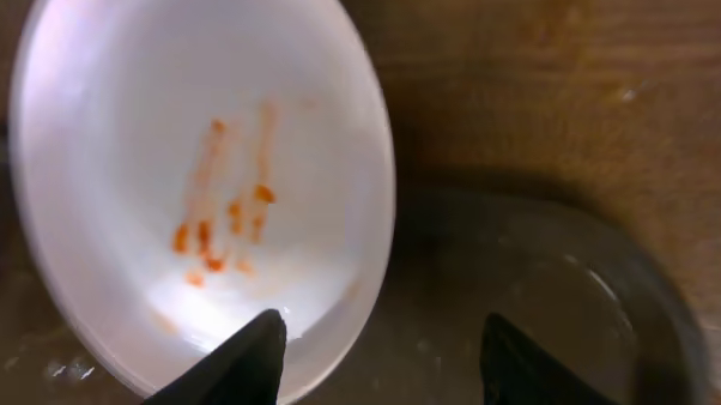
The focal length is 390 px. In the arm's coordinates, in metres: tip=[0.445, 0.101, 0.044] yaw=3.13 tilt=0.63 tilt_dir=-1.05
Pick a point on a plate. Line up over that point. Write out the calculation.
Plate: pixel (205, 179)
Spot straight below the gripper: (428, 296)
Gap right in the image ≈ -0.088 m
Gap up in the image ≈ 0.044 m
Image right, in the arm's axes = (cos(yaw), sin(yaw)) = (cos(3.13), sin(3.13)) = (-1.000, 0.012)
Image up, in the arm's axes = (-sin(yaw), cos(yaw)) = (-0.012, -1.000)
Move = gap right × image right + gap up × image up = -0.088 × (-1.000, 0.012) + 0.044 × (-0.012, -1.000) = (0.087, -0.045) m
New position = tip + move = (0.445, 0.101) + (0.087, -0.045) = (0.532, 0.056) m
Distance to move = √(0.087² + (-0.045)²) = 0.098 m
Lined up already (within 0.02 m)? 0.098 ≥ 0.02, so no
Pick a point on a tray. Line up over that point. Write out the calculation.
Tray: pixel (563, 297)
Spot straight below the gripper: (428, 296)
Gap right in the image ≈ 0.046 m
Gap up in the image ≈ 0.003 m
Image right, in the arm's axes = (cos(yaw), sin(yaw)) = (cos(3.13), sin(3.13)) = (-1.000, 0.012)
Image up, in the arm's axes = (-sin(yaw), cos(yaw)) = (-0.012, -1.000)
Move = gap right × image right + gap up × image up = 0.046 × (-1.000, 0.012) + 0.003 × (-0.012, -1.000) = (-0.046, -0.002) m
New position = tip + move = (0.445, 0.101) + (-0.046, -0.002) = (0.399, 0.099) m
Distance to move = √((-0.046)² + (-0.002)²) = 0.046 m
Lined up already (within 0.02 m)? 0.046 ≥ 0.02, so no
